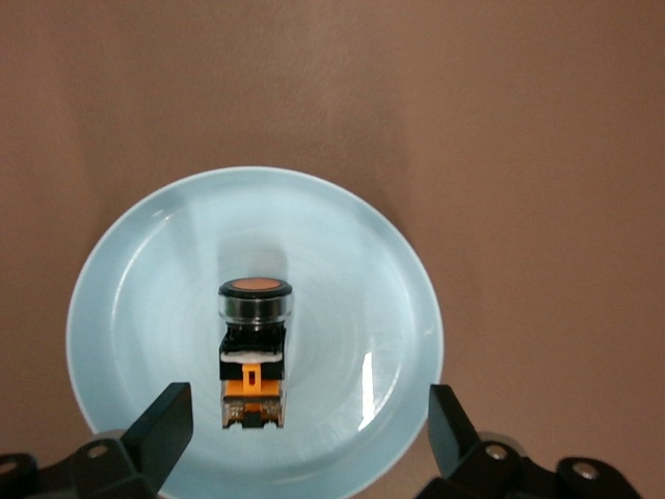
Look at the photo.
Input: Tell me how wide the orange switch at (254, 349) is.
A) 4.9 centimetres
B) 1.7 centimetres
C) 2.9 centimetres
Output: C
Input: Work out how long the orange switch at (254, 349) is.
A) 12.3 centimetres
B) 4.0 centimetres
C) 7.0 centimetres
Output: C
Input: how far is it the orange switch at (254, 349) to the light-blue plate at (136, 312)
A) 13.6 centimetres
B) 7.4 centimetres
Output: B
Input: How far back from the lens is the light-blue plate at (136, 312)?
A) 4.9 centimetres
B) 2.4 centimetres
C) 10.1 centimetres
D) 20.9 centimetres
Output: D
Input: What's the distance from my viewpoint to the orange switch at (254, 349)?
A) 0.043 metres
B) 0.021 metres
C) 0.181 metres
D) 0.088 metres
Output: C
